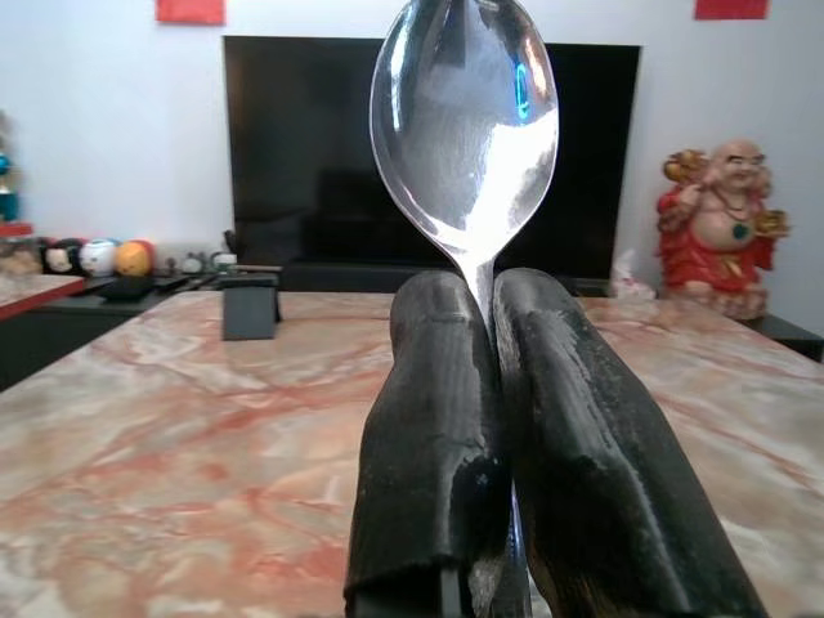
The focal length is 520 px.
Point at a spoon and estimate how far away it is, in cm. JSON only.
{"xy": [465, 99], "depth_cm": 10.9}
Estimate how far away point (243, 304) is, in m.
0.653
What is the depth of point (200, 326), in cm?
70.3
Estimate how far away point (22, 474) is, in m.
0.373
